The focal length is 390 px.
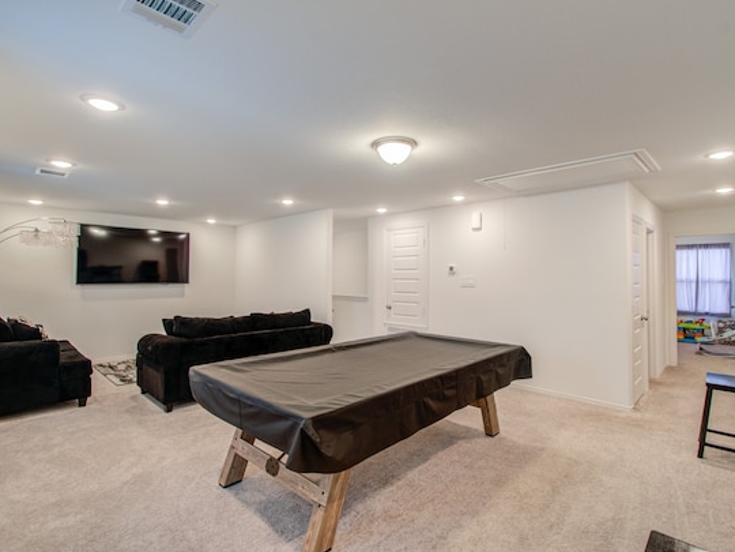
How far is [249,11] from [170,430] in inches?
128

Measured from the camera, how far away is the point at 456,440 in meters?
3.14

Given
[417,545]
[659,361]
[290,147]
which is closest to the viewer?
[417,545]

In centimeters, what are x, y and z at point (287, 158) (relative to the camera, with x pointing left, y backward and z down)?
(67, -324, -99)

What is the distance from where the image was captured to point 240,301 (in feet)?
25.2

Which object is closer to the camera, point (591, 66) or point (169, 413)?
point (591, 66)

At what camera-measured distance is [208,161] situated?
11.0ft

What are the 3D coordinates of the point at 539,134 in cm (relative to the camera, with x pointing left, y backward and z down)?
(-119, -265, -98)

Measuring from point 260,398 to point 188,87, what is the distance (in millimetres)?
1640

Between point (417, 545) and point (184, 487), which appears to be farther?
point (184, 487)

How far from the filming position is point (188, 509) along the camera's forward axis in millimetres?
2231

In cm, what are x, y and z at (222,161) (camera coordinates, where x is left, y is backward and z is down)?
(126, -336, -100)

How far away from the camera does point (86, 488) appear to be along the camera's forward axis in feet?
7.97

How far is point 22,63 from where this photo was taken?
1.80m

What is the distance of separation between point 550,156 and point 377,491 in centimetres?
280

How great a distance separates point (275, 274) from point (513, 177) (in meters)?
4.31

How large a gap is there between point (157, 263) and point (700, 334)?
34.9 ft

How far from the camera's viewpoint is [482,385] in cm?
263

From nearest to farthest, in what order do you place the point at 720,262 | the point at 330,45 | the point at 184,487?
the point at 330,45
the point at 184,487
the point at 720,262

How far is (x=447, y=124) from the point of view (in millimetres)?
2496

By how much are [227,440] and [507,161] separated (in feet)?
10.8

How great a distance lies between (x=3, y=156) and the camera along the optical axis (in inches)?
127

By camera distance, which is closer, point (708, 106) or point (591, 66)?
point (591, 66)
